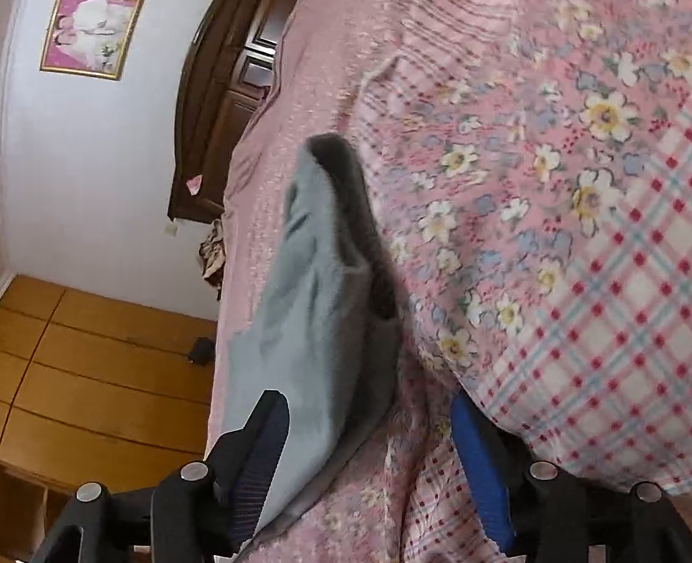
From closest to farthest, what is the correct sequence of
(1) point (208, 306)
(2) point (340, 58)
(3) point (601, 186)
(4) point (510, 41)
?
(3) point (601, 186) → (4) point (510, 41) → (2) point (340, 58) → (1) point (208, 306)

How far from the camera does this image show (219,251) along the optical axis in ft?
6.345

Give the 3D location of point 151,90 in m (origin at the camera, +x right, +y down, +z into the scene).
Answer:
(-1.106, -1.079, 1.712)

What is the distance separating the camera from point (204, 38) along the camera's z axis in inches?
61.76

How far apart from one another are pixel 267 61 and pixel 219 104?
13.68 inches

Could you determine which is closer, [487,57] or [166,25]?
[487,57]

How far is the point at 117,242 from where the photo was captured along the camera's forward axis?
7.205 feet

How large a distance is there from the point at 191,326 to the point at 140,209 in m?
0.887

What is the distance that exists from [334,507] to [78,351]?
2570 mm

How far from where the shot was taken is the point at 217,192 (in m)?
2.070

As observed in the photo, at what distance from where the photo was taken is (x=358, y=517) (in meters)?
0.139

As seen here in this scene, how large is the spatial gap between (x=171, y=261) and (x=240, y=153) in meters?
1.073

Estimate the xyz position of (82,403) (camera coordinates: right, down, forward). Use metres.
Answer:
(-1.605, 0.696, 1.768)

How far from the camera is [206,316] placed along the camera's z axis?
2.620 metres

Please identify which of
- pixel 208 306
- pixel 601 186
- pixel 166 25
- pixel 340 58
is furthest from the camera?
pixel 208 306

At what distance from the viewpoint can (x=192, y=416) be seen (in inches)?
78.39

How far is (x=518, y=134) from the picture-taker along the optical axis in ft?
0.245

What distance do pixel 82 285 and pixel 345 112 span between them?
2.880 m

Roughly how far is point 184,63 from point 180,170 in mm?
632

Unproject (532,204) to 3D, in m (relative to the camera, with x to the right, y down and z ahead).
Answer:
(0.037, -0.016, 0.067)

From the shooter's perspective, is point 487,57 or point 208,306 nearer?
point 487,57

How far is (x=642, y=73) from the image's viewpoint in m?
0.043

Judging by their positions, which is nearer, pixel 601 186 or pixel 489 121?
pixel 601 186
